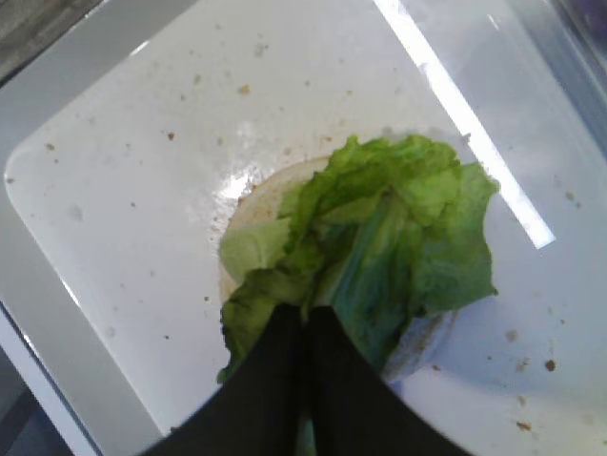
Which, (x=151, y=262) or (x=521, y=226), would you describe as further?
(x=151, y=262)

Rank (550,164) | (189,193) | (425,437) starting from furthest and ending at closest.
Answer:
(189,193) > (550,164) > (425,437)

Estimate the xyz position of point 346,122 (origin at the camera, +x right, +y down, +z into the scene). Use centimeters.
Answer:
(1.6, -4.0, 17.5)

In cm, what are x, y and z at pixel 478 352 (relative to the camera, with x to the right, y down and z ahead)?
(6.7, 4.8, 18.0)

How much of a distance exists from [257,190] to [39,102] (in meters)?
0.10

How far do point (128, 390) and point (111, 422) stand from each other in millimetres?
15

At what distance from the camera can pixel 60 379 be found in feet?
0.62

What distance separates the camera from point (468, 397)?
18.4 cm

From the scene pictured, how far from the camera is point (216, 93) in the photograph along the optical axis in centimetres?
18.1

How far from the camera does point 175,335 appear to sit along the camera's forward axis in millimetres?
202

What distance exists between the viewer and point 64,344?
7.73 inches

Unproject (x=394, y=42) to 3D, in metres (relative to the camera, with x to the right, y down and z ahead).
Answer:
(0.033, -0.067, 0.167)

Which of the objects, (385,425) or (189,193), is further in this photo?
(189,193)

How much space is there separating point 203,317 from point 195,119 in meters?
0.08

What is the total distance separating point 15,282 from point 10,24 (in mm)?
102

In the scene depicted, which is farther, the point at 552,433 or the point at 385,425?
the point at 552,433

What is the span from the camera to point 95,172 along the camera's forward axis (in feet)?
0.64

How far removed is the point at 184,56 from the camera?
7.11 inches

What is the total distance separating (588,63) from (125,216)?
0.18 metres

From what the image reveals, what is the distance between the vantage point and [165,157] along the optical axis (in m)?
0.19

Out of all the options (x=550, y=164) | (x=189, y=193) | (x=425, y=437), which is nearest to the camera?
(x=425, y=437)

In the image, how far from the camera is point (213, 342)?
199mm

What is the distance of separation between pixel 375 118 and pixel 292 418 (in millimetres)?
116
